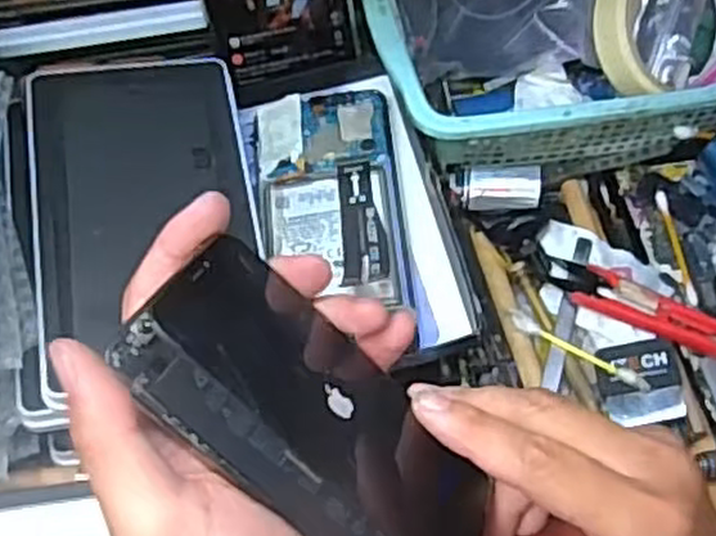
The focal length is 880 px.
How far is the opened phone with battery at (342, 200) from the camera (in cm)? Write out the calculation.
Edges: (361, 88), (390, 305)
Actual size ~ 11.0 cm
Size in pixels = sqrt((390 - 361)**2 + (305 - 88)**2) = 219 px
Distance from the camera = focal length * actual size / size in pixels = 880 * 11.0 / 219 = 44.2 cm
